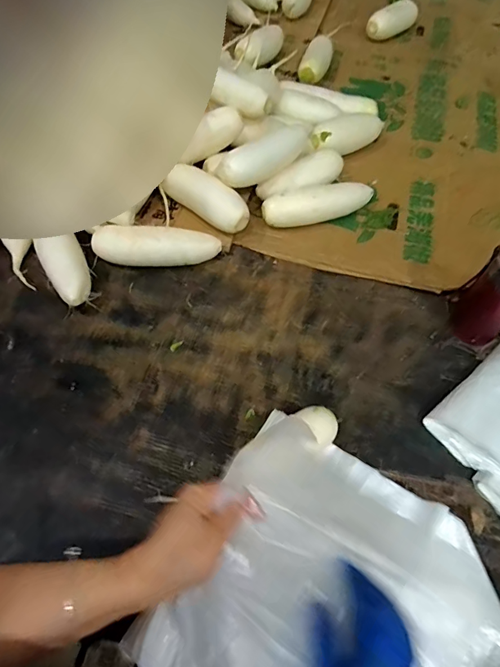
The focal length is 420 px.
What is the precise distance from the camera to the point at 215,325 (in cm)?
62.6

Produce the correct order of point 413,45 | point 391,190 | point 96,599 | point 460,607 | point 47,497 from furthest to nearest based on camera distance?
point 413,45 → point 391,190 → point 47,497 → point 460,607 → point 96,599

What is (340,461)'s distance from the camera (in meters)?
0.514

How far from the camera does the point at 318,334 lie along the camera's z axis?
628 mm

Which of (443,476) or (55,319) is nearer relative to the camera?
(443,476)

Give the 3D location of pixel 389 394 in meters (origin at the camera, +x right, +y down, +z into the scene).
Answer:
(0.193, 0.085, 0.580)

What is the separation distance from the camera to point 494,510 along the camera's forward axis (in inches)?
19.90

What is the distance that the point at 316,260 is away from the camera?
697 mm

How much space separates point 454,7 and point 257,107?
970 millimetres

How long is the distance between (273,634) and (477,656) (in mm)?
218

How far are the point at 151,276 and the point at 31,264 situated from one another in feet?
0.608

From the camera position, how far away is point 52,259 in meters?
0.598

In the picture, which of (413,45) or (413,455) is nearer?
(413,455)

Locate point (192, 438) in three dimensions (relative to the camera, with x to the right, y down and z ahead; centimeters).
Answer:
(-7.4, 13.4, 53.5)

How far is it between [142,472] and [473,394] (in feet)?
1.444

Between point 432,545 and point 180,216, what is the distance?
0.607m

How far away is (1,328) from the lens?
60.1 cm

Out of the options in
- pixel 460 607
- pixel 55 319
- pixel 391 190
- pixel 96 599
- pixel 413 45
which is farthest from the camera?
pixel 413 45

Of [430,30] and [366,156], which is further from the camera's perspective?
[430,30]

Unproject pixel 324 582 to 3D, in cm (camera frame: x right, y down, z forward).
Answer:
(7.1, 23.6, 39.6)

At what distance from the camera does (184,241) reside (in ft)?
2.128

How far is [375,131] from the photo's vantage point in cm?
83.1

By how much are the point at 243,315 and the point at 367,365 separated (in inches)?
7.79
